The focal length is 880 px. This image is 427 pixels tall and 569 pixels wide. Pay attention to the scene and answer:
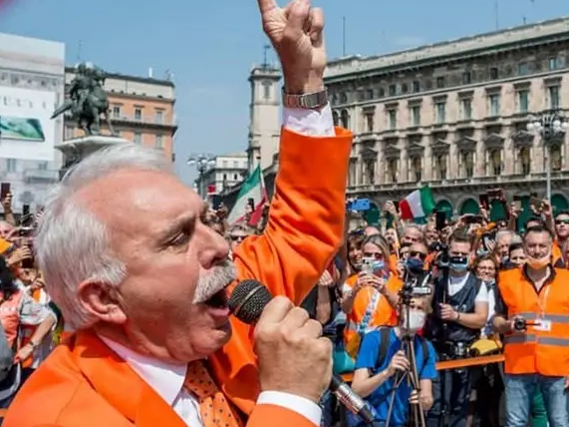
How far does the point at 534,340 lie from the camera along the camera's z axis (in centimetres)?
646

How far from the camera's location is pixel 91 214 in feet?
6.32

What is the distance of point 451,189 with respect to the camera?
71.8 m

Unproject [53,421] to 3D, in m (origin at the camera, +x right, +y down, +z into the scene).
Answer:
(-0.42, 0.38, 1.64)

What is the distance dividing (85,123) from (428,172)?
5684 cm

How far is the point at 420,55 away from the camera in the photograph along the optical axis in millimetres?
74598

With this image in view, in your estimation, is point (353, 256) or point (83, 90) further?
point (83, 90)

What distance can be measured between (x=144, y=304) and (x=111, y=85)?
107 feet

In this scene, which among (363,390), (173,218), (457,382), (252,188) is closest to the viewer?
(173,218)

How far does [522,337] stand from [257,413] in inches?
209

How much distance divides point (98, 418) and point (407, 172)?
74.9m

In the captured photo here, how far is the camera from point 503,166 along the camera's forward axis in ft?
223

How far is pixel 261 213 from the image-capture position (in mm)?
12915

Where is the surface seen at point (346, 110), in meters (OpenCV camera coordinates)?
(5.64, -9.38, 79.50)

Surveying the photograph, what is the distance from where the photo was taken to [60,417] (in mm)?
1641

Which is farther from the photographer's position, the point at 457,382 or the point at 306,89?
the point at 457,382

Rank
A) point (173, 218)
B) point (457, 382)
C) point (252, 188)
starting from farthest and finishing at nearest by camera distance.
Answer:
1. point (252, 188)
2. point (457, 382)
3. point (173, 218)

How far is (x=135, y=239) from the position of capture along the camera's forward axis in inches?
73.9

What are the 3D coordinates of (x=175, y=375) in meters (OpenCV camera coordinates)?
(-0.23, 0.35, 1.91)

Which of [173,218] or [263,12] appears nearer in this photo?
[173,218]

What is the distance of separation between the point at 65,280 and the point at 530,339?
16.9 feet

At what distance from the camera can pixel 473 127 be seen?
69744 millimetres

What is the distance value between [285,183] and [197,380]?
0.68m
